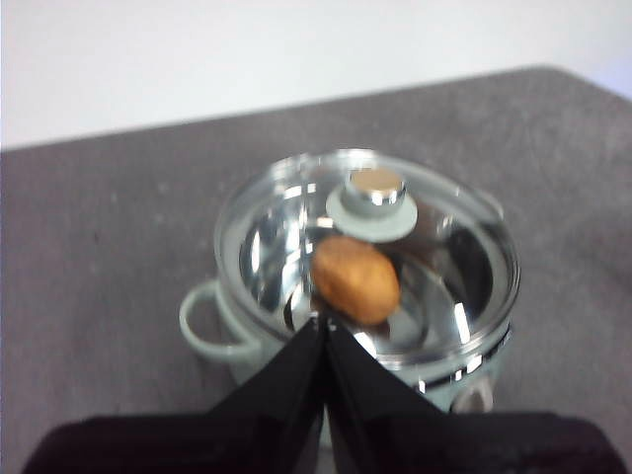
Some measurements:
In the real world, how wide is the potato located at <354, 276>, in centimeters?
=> ~8.6 cm
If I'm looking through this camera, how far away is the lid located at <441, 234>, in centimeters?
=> ~42.4 cm
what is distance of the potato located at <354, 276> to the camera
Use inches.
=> ~14.6 in
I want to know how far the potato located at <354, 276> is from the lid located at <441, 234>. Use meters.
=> ~0.108 m
